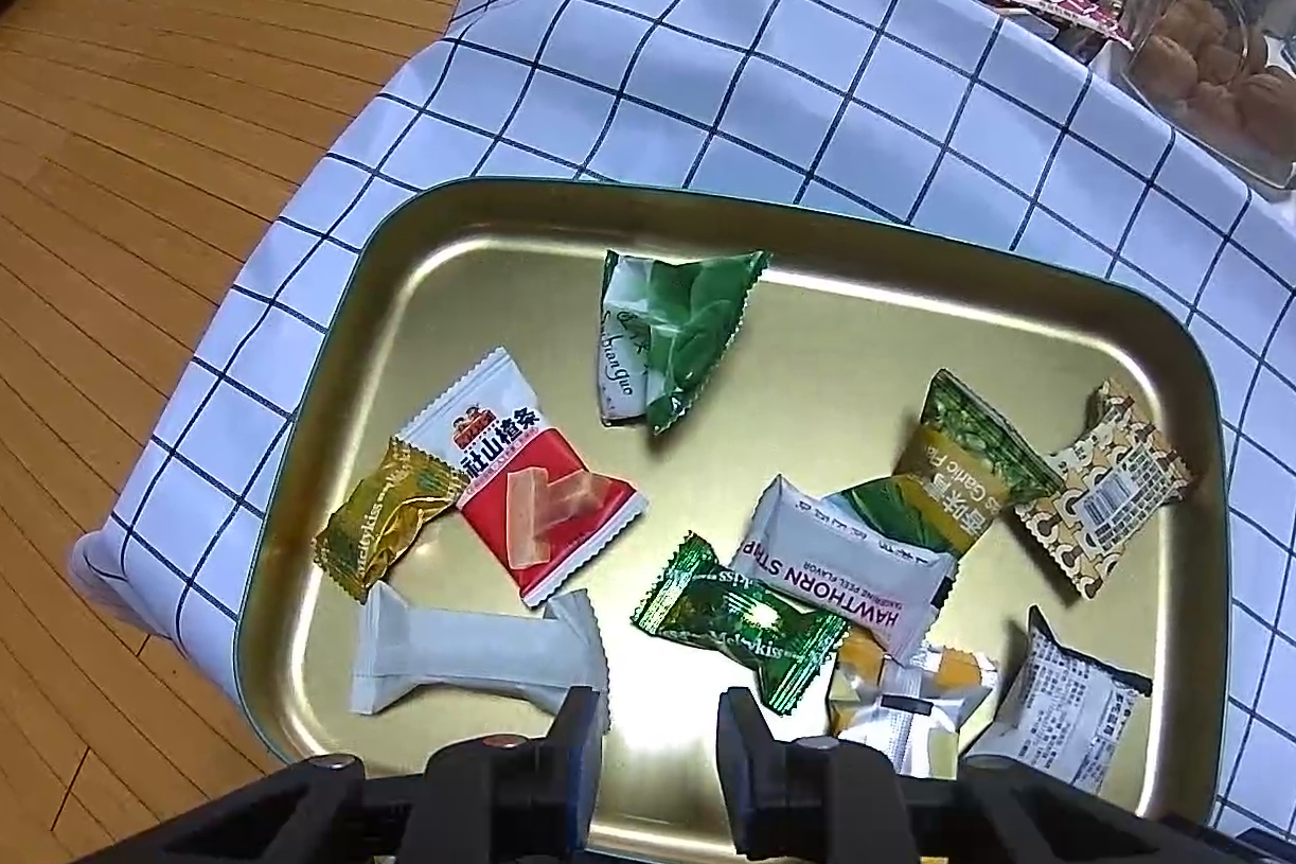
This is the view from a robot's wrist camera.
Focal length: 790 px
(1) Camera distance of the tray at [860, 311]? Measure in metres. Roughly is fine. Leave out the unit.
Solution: 0.27
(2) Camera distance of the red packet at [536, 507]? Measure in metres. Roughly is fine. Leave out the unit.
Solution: 0.24
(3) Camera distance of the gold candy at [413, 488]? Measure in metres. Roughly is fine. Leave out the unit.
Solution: 0.25
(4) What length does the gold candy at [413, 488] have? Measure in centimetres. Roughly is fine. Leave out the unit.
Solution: 5
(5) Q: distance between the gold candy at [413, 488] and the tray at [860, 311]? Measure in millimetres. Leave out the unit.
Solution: 168
